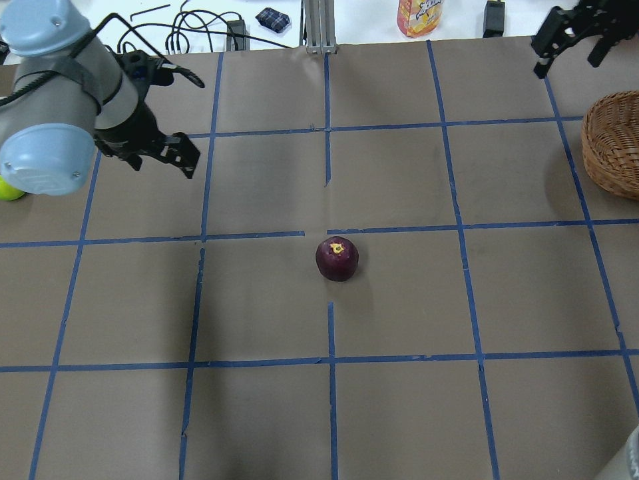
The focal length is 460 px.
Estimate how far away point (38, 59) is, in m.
0.45
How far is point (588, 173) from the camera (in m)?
0.89
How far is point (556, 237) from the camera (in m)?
0.86
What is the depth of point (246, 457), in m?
0.73
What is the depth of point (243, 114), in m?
1.01
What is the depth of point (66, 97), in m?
0.45
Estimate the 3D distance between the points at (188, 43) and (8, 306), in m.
0.73
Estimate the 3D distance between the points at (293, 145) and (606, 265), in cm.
63.2
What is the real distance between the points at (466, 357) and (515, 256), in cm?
21.0
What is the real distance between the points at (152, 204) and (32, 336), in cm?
32.0
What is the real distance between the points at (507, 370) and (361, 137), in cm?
52.6
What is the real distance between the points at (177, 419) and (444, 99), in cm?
81.1
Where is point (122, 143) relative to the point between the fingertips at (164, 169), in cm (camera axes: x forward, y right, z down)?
-14.3, -0.7, -1.2
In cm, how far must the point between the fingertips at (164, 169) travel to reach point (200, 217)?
17.6
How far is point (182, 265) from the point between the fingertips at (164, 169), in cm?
20.3
